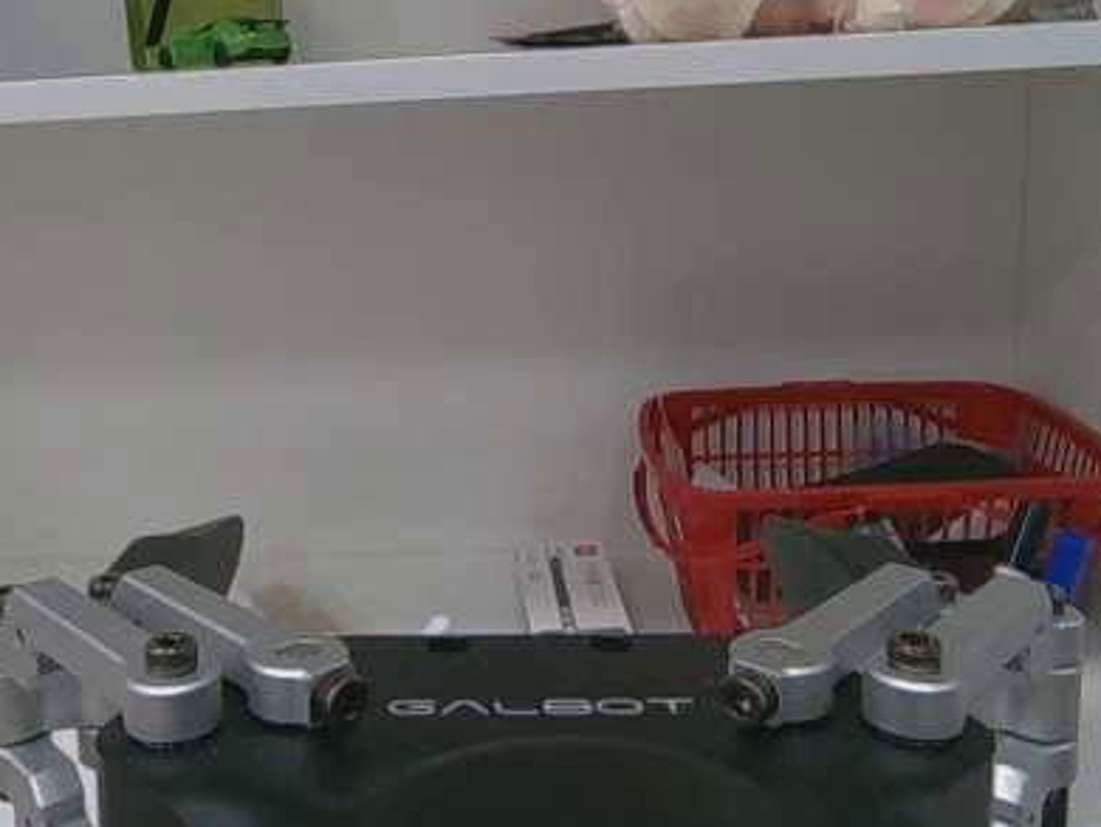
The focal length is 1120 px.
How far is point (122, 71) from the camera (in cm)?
68.9
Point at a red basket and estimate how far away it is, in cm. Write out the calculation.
Pixel: (766, 444)
Opposite edges: (644, 527), (1085, 428)
Apparent size = sqrt((1085 - 644)**2 + (527 - 428)**2) = 452 px
Real size ~ 26.4 cm
Depth = focal length * real size / apparent size = 1120 * 26.4 / 452 = 65.4 cm
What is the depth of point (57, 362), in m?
0.734
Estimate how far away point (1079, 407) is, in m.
0.623
